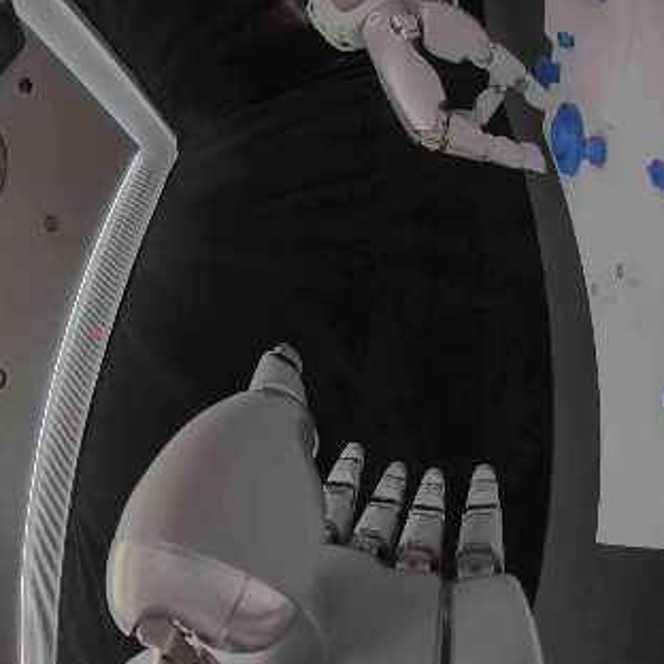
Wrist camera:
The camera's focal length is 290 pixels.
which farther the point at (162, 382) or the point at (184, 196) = the point at (184, 196)
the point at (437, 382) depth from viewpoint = 59.7cm
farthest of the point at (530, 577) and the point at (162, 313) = the point at (162, 313)
